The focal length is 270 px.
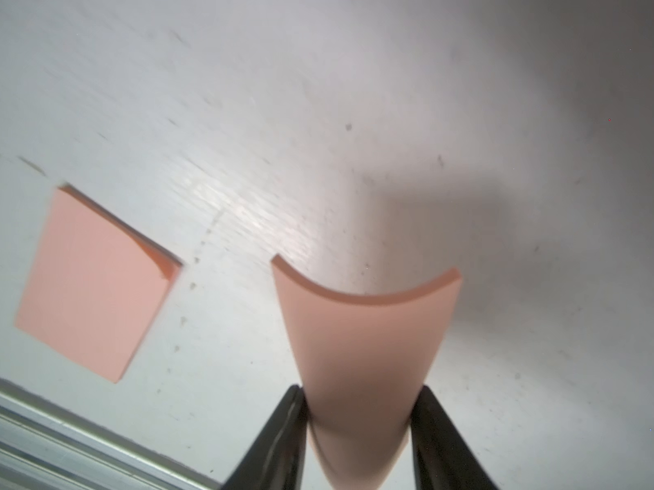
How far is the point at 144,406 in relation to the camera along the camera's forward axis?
0.154m

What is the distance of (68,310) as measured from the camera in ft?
0.449

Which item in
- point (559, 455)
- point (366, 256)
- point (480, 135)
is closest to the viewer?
point (480, 135)

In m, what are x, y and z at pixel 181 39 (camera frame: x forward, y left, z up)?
(0.092, 0.046, 0.061)

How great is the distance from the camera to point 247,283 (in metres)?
0.120

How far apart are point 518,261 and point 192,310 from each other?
0.137 m

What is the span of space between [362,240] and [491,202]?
4.9 centimetres

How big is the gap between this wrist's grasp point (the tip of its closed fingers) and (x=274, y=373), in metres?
0.053

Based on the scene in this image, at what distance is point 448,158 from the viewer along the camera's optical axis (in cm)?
9.1

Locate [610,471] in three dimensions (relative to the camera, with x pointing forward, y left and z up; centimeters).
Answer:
(12.9, -14.8, -11.0)

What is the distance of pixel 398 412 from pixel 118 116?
0.130 metres

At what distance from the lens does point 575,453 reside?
0.420 feet

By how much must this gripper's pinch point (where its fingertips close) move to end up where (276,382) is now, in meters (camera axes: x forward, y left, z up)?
(0.042, 0.034, -0.012)

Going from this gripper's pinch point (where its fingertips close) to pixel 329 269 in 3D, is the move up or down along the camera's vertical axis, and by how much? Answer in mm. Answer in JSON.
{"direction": "up", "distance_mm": 41}

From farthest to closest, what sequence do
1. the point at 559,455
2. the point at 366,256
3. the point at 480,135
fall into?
the point at 559,455, the point at 366,256, the point at 480,135

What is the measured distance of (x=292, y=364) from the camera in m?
0.131

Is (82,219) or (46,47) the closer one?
(46,47)

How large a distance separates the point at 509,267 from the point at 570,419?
8.6 centimetres

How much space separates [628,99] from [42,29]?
18.7cm

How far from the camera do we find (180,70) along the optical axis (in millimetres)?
95

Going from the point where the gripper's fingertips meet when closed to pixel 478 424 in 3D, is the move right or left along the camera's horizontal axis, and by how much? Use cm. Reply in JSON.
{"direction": "right", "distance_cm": 6.5}

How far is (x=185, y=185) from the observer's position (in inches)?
4.27

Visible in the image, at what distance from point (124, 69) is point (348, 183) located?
0.268 ft

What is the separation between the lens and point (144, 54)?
0.312 ft

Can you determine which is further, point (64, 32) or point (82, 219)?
point (82, 219)

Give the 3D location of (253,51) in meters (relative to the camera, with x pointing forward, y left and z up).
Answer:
(0.090, 0.023, 0.057)
